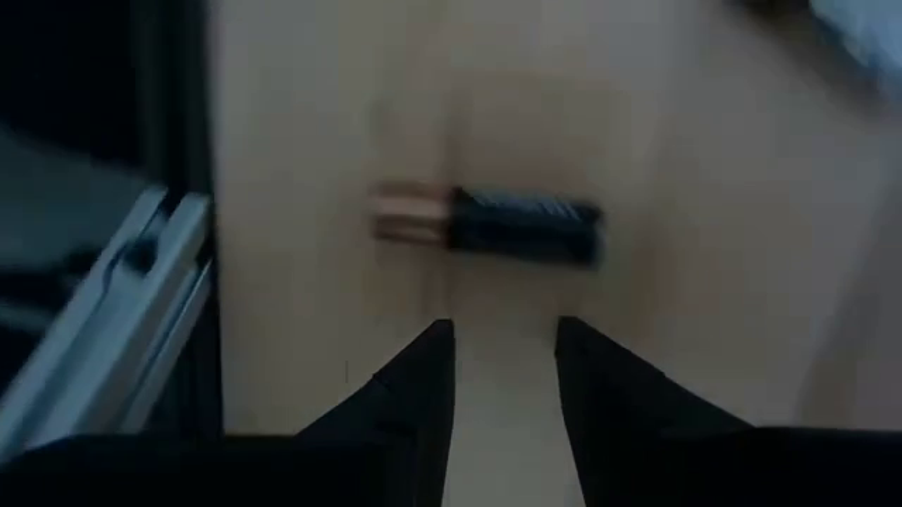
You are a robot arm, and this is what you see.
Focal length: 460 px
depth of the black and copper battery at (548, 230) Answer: 10.1 centimetres
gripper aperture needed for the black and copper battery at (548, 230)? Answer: 1.4 centimetres
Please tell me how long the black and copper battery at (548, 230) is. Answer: 5.3 centimetres
